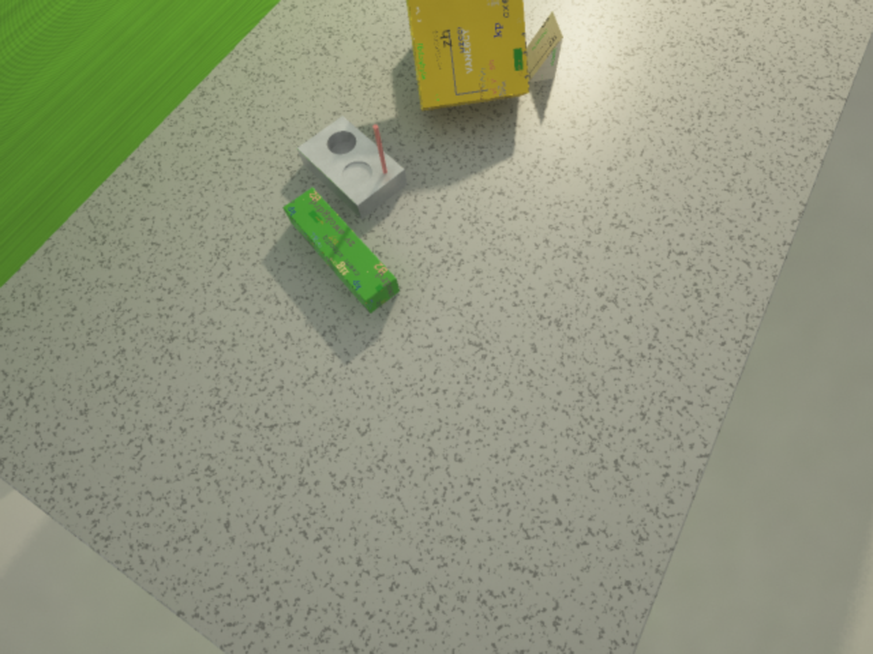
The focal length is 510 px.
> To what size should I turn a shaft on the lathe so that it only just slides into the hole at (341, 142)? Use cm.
3
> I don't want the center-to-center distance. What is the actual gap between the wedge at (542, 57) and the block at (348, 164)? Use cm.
19
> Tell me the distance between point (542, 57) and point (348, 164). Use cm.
24
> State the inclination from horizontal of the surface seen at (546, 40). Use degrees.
59
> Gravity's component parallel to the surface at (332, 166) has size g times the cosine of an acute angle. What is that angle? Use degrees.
90
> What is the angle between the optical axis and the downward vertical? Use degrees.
22
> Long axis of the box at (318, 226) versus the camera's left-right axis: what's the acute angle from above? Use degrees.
50
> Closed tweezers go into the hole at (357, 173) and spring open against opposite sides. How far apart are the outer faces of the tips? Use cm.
3
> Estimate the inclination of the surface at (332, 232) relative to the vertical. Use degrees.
90
